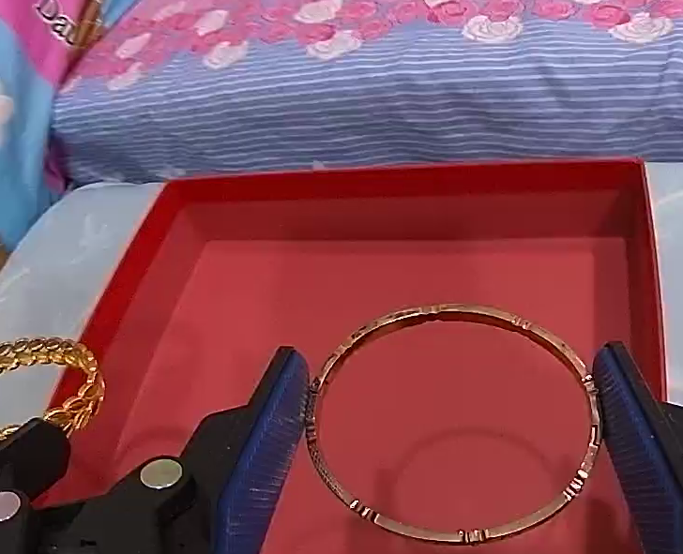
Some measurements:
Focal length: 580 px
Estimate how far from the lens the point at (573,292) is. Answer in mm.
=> Approximately 235 mm.
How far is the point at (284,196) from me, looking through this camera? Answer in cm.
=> Approximately 28.4 cm.
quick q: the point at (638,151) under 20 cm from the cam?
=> No.
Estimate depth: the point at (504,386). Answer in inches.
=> Approximately 8.8 in.
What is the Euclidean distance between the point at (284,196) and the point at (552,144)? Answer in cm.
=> Approximately 15.1 cm.
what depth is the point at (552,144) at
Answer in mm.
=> Approximately 305 mm.
